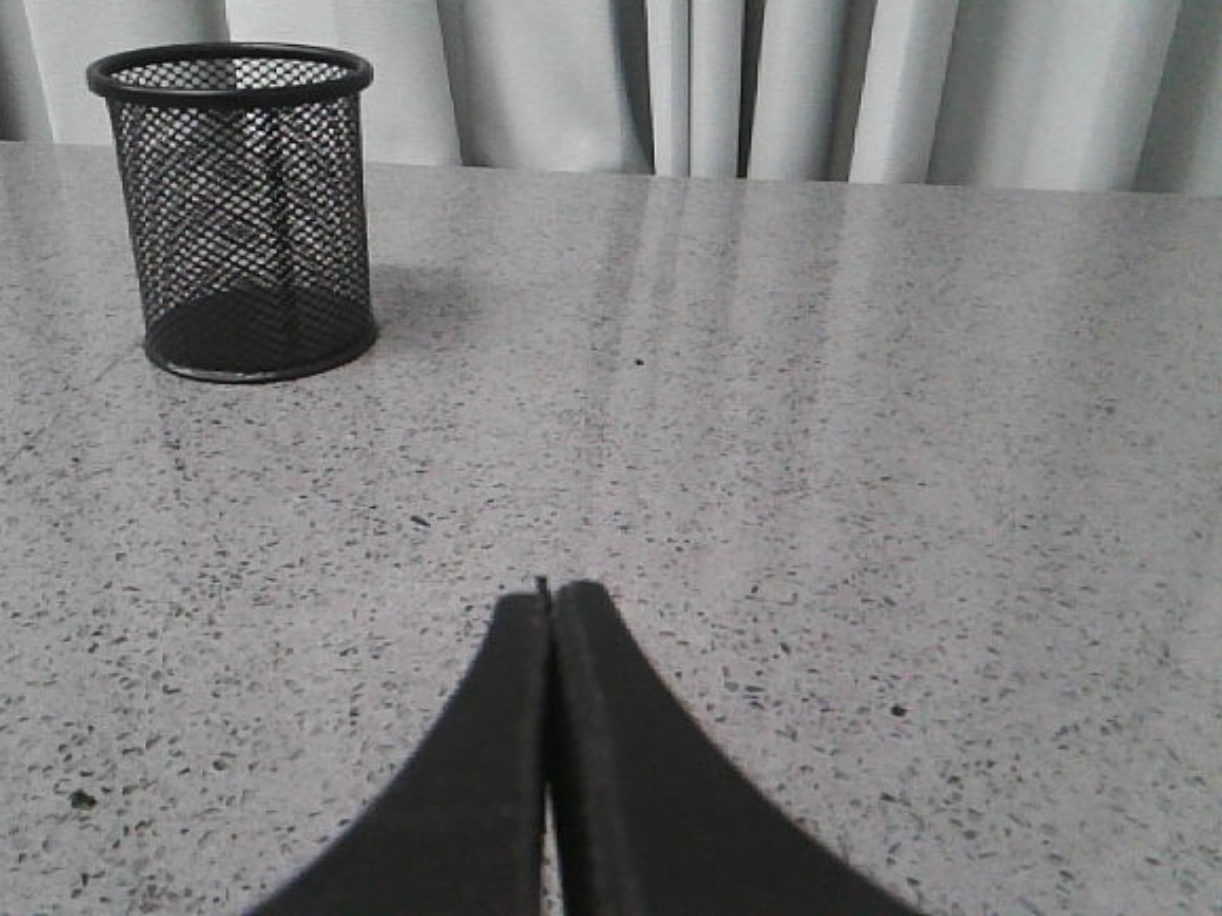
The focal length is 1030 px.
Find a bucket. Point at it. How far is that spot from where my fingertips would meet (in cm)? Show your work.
Where the fingertips would meet: pixel (560, 668), depth ≈ 11.7 cm
Bucket: pixel (243, 210), depth ≈ 32.6 cm
Forward = object depth - fingertip depth = 32.6 - 11.7 = 20.9 cm
Right of the fingertips ≈ -9.8 cm
Down from the fingertips ≈ -8.8 cm
Distance = √(forward² + right² + down²) = √(20.9² + (-9.8)² + (-8.8)²) = 24.7 cm
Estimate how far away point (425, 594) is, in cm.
24.9
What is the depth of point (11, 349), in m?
0.366
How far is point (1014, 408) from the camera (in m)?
0.341
